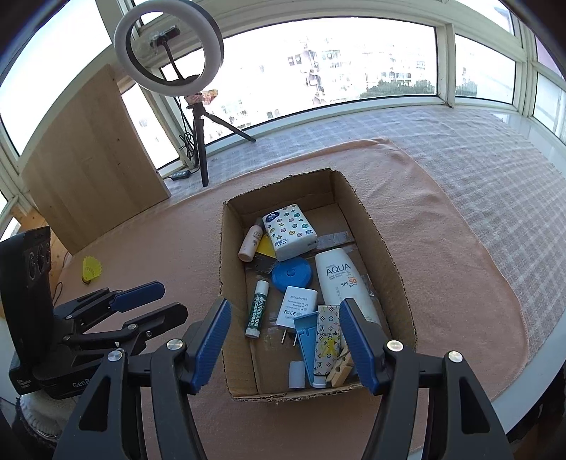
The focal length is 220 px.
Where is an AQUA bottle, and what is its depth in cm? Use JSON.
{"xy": [341, 283], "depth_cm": 21.8}
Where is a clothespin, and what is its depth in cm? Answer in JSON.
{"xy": [341, 370], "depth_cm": 16.2}
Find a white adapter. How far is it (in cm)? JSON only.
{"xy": [295, 306], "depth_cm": 22.0}
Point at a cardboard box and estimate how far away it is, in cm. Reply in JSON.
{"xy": [396, 283], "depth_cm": 18.1}
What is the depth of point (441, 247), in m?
0.24
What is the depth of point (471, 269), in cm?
21.0
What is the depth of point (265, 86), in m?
0.48
